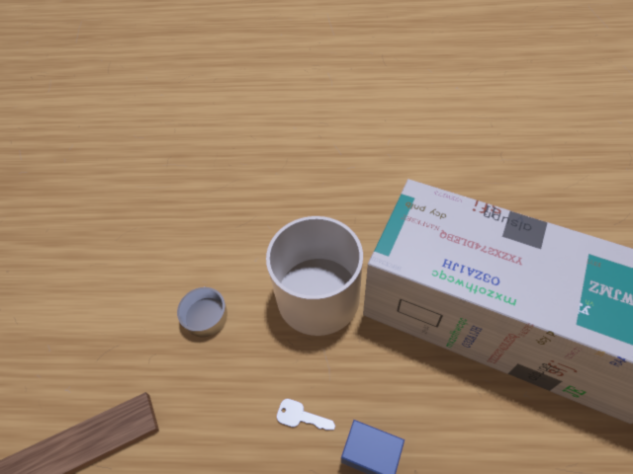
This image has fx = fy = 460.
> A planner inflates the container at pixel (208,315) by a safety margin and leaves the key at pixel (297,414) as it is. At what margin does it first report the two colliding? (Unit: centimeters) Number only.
8.3
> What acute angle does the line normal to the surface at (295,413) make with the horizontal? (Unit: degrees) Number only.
90
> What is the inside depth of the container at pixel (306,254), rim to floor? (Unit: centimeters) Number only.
6.2
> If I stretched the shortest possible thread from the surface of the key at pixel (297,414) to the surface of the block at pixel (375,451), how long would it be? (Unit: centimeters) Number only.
1.2
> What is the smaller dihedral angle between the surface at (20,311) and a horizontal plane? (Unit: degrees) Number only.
0
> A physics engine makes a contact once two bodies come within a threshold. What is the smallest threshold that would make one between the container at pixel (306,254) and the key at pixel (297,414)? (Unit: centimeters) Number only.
5.6
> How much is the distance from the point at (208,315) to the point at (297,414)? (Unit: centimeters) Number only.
11.6
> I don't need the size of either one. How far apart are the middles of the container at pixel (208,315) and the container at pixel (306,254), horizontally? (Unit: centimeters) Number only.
10.1
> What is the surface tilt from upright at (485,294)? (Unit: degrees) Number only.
90
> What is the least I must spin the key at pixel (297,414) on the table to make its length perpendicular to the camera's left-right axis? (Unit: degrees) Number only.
68
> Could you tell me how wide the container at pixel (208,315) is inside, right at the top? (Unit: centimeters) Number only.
3.7
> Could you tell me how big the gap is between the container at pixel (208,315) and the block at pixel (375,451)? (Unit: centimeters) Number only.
13.5
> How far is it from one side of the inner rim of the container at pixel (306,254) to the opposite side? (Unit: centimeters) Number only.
6.9
